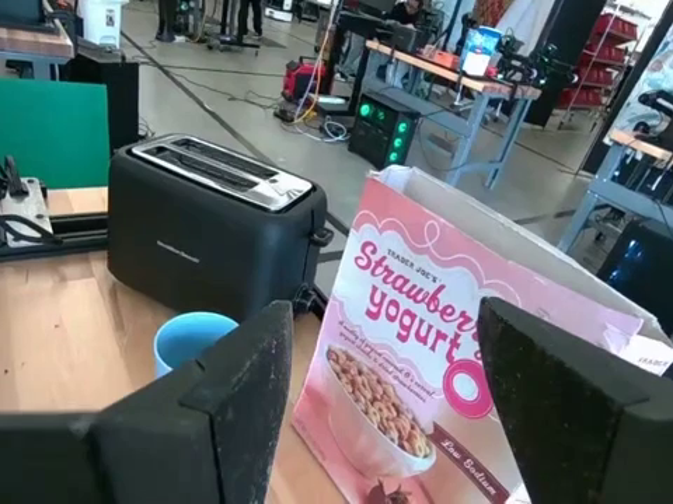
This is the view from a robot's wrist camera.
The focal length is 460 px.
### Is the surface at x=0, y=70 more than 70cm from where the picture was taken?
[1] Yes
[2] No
1

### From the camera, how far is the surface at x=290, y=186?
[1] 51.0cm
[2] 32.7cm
1

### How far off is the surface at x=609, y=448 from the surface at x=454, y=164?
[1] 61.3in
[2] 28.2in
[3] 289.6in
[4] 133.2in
4

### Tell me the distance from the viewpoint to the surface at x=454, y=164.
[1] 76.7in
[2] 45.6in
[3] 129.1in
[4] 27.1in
3

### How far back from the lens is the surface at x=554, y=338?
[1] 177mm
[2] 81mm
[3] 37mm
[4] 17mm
2

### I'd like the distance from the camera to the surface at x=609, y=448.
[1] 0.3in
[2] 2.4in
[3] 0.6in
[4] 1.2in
2

